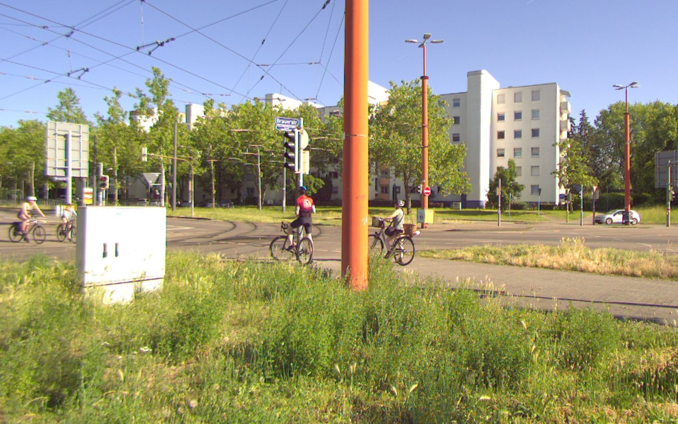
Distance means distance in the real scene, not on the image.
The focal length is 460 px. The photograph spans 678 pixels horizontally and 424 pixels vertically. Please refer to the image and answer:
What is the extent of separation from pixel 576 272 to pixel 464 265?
2.47 meters

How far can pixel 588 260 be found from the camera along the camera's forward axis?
419 inches

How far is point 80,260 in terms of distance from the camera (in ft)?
22.3

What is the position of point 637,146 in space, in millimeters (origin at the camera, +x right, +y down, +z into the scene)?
(49702, -10432, 72345)

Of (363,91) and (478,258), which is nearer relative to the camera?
(363,91)

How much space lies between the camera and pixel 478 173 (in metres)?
68.7

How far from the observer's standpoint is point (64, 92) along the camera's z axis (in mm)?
58336

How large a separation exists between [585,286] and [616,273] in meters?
2.21

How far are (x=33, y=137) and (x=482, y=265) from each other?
231 feet

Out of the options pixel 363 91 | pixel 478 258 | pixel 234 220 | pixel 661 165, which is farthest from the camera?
pixel 661 165

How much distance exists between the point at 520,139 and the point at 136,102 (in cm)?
5283

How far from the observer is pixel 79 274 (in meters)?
6.83

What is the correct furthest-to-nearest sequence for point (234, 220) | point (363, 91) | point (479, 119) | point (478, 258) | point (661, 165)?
point (479, 119)
point (661, 165)
point (234, 220)
point (478, 258)
point (363, 91)

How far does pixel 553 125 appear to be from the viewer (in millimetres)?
66358

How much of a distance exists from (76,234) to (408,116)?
4855 cm

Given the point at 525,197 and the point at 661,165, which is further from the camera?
the point at 525,197

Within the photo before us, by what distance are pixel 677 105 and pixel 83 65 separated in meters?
85.0

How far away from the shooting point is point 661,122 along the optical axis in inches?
2879

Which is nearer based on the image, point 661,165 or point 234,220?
point 234,220

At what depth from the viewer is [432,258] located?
40.2 feet

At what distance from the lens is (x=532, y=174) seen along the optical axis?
2680 inches

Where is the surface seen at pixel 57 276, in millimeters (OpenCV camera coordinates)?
(-3987, 880, 7018)

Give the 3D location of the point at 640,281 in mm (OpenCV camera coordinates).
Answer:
(5728, 1281, 8345)
